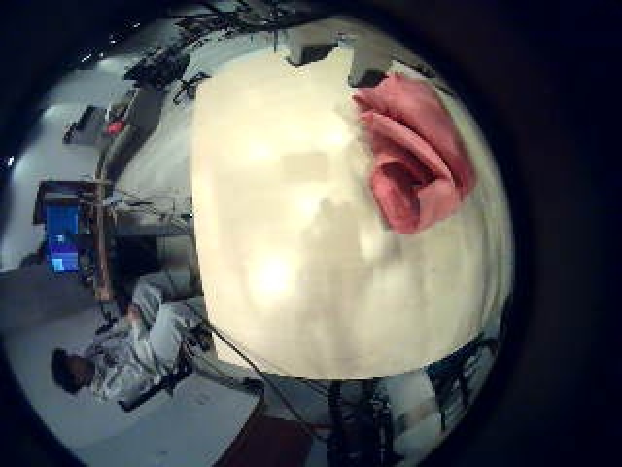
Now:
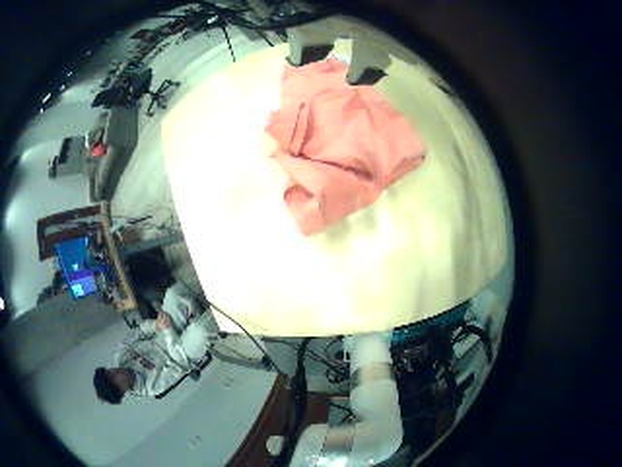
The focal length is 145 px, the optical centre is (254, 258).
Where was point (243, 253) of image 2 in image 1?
[290, 252]
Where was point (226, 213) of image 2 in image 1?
[273, 184]
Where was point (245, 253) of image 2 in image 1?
[294, 252]
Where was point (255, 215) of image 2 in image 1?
[324, 194]
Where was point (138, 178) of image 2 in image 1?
[149, 162]
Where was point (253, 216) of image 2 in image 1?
[320, 196]
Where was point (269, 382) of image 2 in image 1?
[249, 407]
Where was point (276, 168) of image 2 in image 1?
[361, 143]
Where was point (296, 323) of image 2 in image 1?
[342, 365]
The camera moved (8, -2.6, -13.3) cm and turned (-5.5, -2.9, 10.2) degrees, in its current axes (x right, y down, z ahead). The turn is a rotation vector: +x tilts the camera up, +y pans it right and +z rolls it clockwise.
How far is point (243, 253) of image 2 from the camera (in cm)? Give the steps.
Match in image 1: (290, 252)
Lens distortion: small
With the camera's turn undone = (290, 252) rotated by (5.5, 2.9, -10.2) degrees = (295, 231)
Parallax in x = 295 − 243 = 52 px
Pixels from centre = 295 − 254 = 41 px
Depth = (focal length × move right − pixels from centre × move ahead) ÷ parallax = (145 × 8 − 41 × (-13.3)) ÷ 52 = (1160 − (-545.3)) ÷ 52 = 1705.3 ÷ 52 = 32.8 cm
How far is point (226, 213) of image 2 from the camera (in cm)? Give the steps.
Match in image 1: (273, 184)
Lens distortion: small
With the camera's turn undone = (273, 184) rotated by (5.5, 2.9, -10.2) degrees = (266, 162)
Parallax in y = 162 − 213 = -51 px
Pixels from centre = 162 − 258 = -96 px
Depth = (focal length × move down − pixels from centre × move ahead) ÷ parallax = (145 × (-2.6) − (-96) × (-13.3)) ÷ (-51) = (-377 − 1276.8) ÷ (-51) = -1653.8 ÷ (-51) = 32.4 cm
